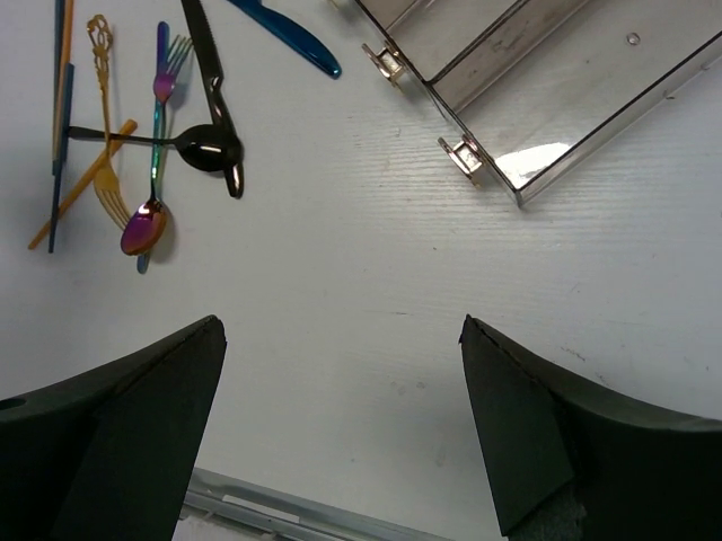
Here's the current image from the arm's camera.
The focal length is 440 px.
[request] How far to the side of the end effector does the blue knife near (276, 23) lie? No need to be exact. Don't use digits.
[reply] left sixty-two millimetres
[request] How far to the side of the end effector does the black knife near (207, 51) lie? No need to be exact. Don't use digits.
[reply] left one hundred twenty-five millimetres
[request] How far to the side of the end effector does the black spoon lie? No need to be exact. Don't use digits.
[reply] left one hundred eighteen millimetres
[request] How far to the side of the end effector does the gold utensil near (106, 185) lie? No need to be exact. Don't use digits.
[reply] left two hundred thirty-eight millimetres
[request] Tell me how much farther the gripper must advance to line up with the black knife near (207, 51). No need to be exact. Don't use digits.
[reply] two hundred ninety-seven millimetres
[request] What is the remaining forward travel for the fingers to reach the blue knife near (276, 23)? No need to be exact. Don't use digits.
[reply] two hundred eighty-eight millimetres
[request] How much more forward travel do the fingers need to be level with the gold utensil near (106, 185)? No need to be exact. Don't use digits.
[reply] two hundred forty-seven millimetres
